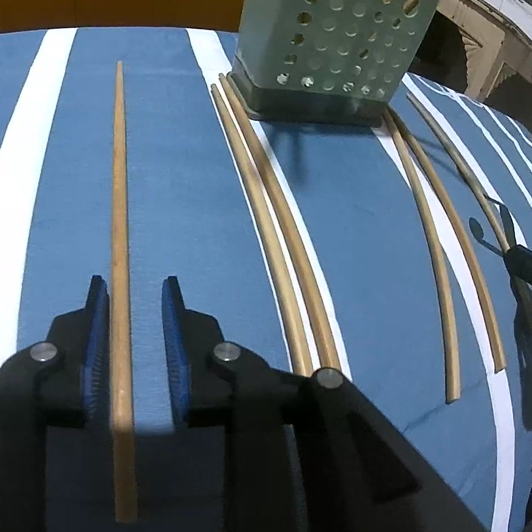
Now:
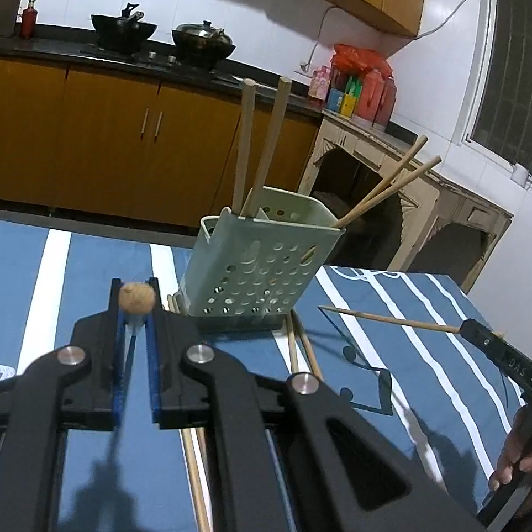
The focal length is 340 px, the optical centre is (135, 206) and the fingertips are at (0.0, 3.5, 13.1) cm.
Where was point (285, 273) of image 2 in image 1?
[386, 23]
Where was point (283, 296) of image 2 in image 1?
[385, 69]
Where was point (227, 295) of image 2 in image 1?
[309, 50]
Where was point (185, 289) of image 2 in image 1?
[244, 56]
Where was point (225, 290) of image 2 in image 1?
[306, 40]
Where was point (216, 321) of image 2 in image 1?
[297, 101]
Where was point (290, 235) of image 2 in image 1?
out of view
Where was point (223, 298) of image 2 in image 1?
[304, 56]
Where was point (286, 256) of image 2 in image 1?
out of view
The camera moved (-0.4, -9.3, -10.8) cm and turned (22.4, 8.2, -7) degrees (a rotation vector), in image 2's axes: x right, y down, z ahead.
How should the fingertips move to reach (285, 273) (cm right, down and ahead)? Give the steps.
Match in image 1: (386, 23)
Lens distortion: too large to triangulate
Depth by eye: about 30.4 cm
Right of the camera: about 14.6 cm
Down from the camera: about 6.5 cm
From the fingertips = (right, down, depth) - fingertips = (14.6, 6.5, 30.4) - (0.0, 3.5, 13.1) = (14.6, 3.0, 17.3) cm
Between the fingers? no
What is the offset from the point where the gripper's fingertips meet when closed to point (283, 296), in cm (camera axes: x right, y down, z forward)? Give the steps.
Match in image 1: (385, 69)
Lens distortion: too large to triangulate
Depth by eye: about 32.7 cm
Right of the camera: about 15.7 cm
Down from the camera: about 9.6 cm
From the fingertips = (right, down, depth) - fingertips = (15.7, 9.6, 32.7) - (0.0, 3.5, 13.1) = (15.7, 6.1, 19.6) cm
Between the fingers? no
